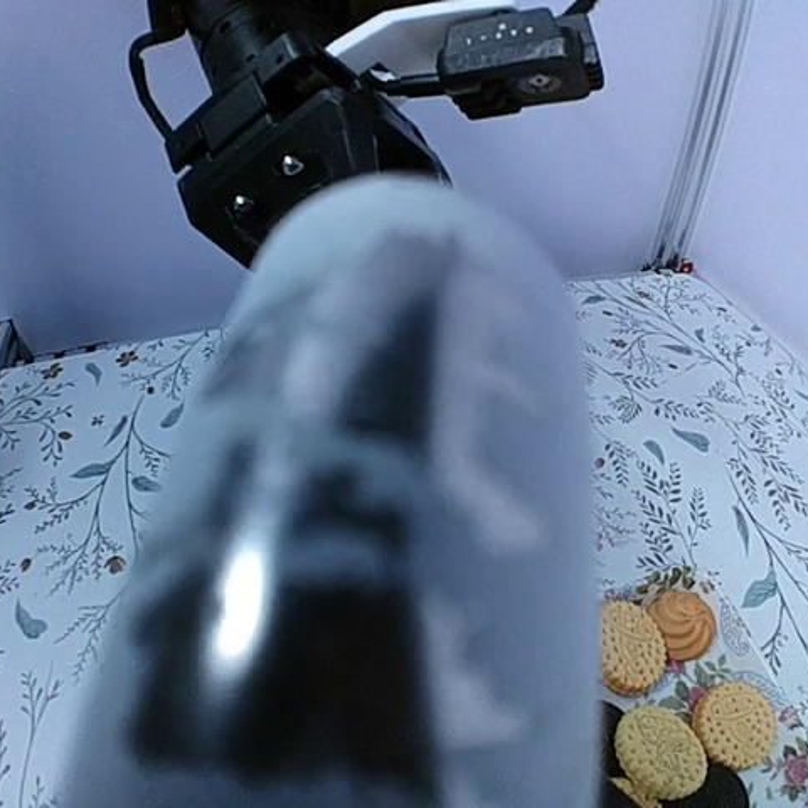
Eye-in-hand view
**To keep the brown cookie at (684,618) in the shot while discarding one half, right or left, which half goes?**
Left

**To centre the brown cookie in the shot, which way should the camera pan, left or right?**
Right

